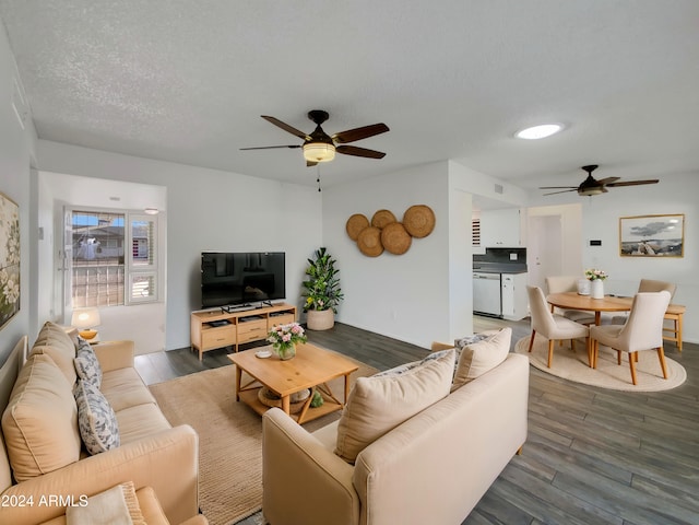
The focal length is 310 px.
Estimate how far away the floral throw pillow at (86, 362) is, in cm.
203.5
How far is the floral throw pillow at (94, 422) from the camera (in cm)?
139.9
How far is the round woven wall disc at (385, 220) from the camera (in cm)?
480.1
